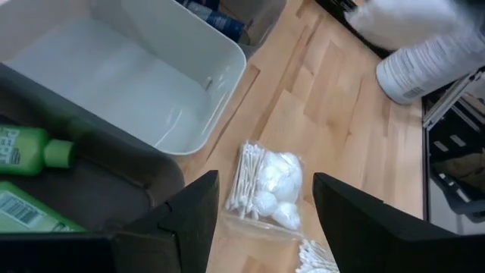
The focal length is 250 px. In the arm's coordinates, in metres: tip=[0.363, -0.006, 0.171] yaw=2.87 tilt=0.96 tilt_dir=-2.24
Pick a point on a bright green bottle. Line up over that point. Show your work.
Bright green bottle: at (31, 152)
Going straight down, the gripper lands at: (174, 231)
Offset right in the picture ~ -0.121 m
Offset up in the picture ~ 0.042 m
Picture right, in the arm's axes = (cos(yaw), sin(yaw)) = (cos(2.87), sin(2.87)) = (-0.963, 0.268)
Picture up, in the arm's axes = (-sin(yaw), cos(yaw)) = (-0.268, -0.963)
Move = offset right * picture right + offset up * picture up = -0.121 * (-0.963, 0.268) + 0.042 * (-0.268, -0.963) = (0.105, -0.073) m
New position = tip + move = (0.363, -0.006) + (0.105, -0.073) = (0.468, -0.079) m
Distance to move = sqrt(0.105**2 + (-0.073)**2) = 0.128 m
Lined up before the move (within 0.02 m)? 0.128 >= 0.02, so no
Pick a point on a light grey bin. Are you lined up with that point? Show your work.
Light grey bin: at (258, 12)
Going straight down, the gripper lands at: (174, 231)
Offset right in the picture ~ 0.066 m
Offset up in the picture ~ 0.301 m
Picture right, in the arm's axes = (cos(yaw), sin(yaw)) = (cos(2.87), sin(2.87)) = (-0.963, 0.268)
Picture up, in the arm's axes = (-sin(yaw), cos(yaw)) = (-0.268, -0.963)
Move = offset right * picture right + offset up * picture up = 0.066 * (-0.963, 0.268) + 0.301 * (-0.268, -0.963) = (-0.144, -0.272) m
New position = tip + move = (0.363, -0.006) + (-0.144, -0.272) = (0.219, -0.278) m
Distance to move = sqrt((-0.144)**2 + (-0.272)**2) = 0.308 m
Lined up (within 0.02 m)? 0.308 >= 0.02, so no
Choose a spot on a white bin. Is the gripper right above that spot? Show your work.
White bin: at (126, 55)
Going straight down, the gripper lands at: (174, 231)
Offset right in the picture ~ -0.083 m
Offset up in the picture ~ 0.180 m
Picture right, in the arm's axes = (cos(yaw), sin(yaw)) = (cos(2.87), sin(2.87)) = (-0.963, 0.268)
Picture up, in the arm's axes = (-sin(yaw), cos(yaw)) = (-0.268, -0.963)
Move = offset right * picture right + offset up * picture up = -0.083 * (-0.963, 0.268) + 0.180 * (-0.268, -0.963) = (0.032, -0.196) m
New position = tip + move = (0.363, -0.006) + (0.032, -0.196) = (0.395, -0.202) m
Distance to move = sqrt(0.032**2 + (-0.196)**2) = 0.199 m
Lined up (within 0.02 m)? 0.199 >= 0.02, so no
